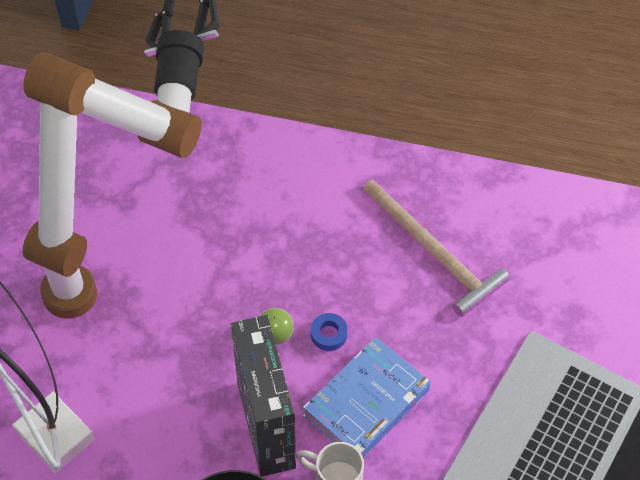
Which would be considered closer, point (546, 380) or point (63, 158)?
point (63, 158)

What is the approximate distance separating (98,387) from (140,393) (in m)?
0.070

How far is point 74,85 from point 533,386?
873 millimetres

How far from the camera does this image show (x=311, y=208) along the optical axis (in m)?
2.229

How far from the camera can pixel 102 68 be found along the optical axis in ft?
10.503

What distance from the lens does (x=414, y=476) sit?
1.960 metres

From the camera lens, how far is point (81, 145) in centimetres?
230.0

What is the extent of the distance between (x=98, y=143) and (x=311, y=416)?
0.680 metres

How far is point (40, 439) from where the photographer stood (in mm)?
1847

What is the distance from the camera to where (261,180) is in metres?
2.261

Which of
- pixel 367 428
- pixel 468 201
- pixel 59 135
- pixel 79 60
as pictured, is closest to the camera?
pixel 59 135

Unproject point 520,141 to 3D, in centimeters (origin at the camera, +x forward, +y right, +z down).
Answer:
(308.7, 49.5, -24.3)

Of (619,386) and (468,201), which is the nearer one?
(619,386)

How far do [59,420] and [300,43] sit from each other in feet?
5.094

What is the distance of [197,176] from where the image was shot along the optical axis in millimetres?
2265

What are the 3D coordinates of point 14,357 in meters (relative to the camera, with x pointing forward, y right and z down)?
(2.066, -0.505, 0.194)

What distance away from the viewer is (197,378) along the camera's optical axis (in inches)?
80.63
